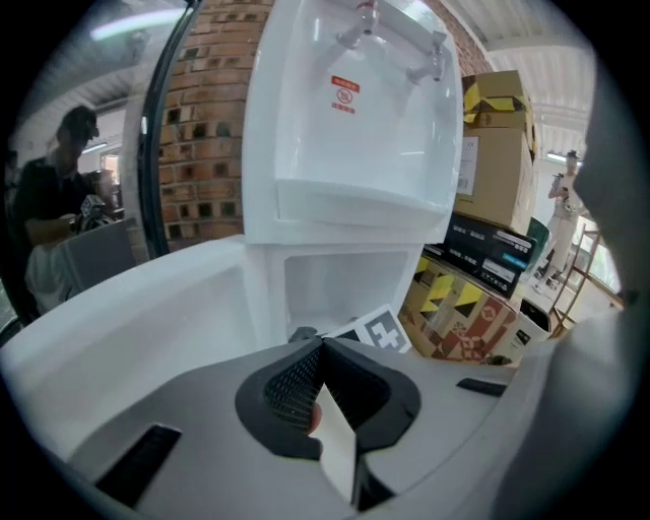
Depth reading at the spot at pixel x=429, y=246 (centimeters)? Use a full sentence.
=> The picture puts the spot at pixel x=429, y=246 at a depth of 48.4 centimetres.
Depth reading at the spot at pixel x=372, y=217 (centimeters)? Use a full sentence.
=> The picture puts the spot at pixel x=372, y=217 at a depth of 13.9 centimetres.
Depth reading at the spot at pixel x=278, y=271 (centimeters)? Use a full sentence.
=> The picture puts the spot at pixel x=278, y=271 at a depth of 18.1 centimetres.
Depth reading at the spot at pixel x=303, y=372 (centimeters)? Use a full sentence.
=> The picture puts the spot at pixel x=303, y=372 at a depth of 7.6 centimetres.
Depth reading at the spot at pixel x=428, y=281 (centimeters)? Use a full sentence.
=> The picture puts the spot at pixel x=428, y=281 at a depth of 41.4 centimetres.
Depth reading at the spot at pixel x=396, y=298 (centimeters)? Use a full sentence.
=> The picture puts the spot at pixel x=396, y=298 at a depth of 30.9 centimetres.
